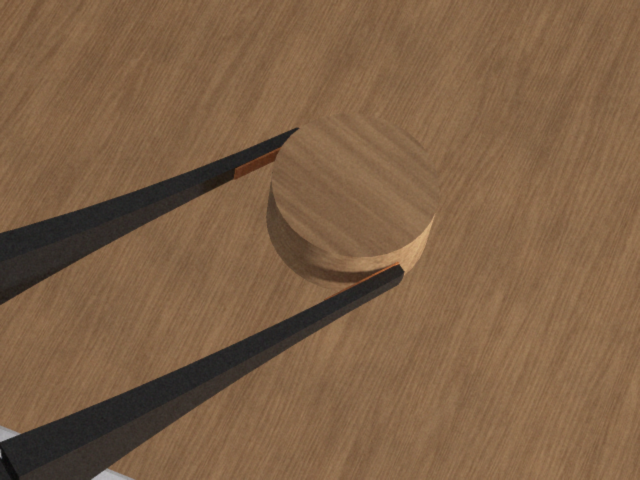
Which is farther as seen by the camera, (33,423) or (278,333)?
(33,423)

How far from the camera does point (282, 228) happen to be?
19.54 inches

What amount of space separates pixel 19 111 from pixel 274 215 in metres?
1.289

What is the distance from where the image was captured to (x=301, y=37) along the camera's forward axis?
1.767 meters

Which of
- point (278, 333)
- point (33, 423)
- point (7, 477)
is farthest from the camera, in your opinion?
point (33, 423)

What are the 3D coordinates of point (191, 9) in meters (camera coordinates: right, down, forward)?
(-0.129, -0.232, 1.796)

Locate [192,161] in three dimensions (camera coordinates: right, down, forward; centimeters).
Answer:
(-12.2, -7.5, 170.6)

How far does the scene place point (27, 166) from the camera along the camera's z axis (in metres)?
1.718

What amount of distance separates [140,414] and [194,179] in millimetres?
76

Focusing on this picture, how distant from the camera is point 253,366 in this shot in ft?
1.581

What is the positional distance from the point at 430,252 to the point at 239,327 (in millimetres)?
188

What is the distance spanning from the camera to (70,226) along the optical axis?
487 mm

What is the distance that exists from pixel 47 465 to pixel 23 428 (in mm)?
1158

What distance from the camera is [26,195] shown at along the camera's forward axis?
1.702m

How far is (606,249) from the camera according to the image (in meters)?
1.622

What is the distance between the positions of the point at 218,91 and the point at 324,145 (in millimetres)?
1248

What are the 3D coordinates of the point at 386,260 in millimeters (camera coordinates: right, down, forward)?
(18, 6, 493)

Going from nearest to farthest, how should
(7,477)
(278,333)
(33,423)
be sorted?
(7,477), (278,333), (33,423)

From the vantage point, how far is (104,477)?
0.761 m

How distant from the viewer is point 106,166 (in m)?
1.711

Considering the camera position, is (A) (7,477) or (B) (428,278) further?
(B) (428,278)

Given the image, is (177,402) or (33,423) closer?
(177,402)

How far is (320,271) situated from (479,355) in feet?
3.590
